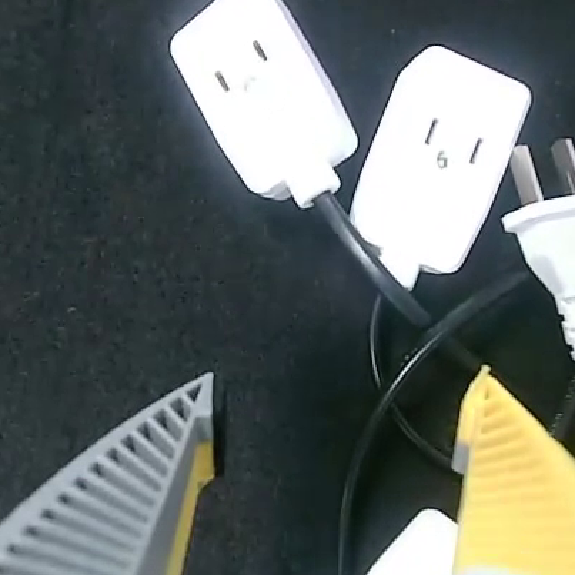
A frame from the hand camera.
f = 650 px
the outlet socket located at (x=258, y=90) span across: 3.1 cm
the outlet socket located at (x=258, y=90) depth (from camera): 15.7 cm
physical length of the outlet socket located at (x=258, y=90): 5.4 cm
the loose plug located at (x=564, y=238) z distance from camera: 14.9 cm
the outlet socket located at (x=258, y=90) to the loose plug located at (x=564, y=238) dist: 7.9 cm
